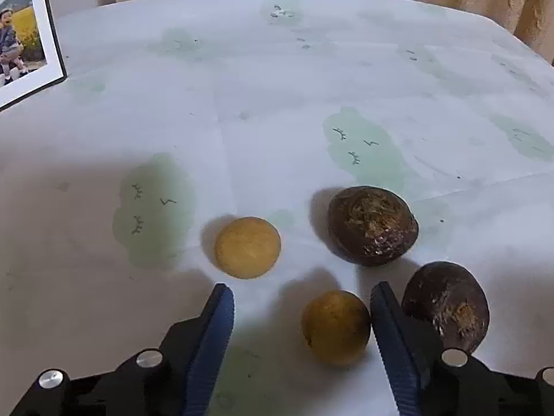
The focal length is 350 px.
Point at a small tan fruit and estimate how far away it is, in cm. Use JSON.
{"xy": [335, 320], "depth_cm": 11.4}
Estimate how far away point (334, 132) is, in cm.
21.3
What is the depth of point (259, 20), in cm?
31.6
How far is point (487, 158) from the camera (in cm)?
21.5
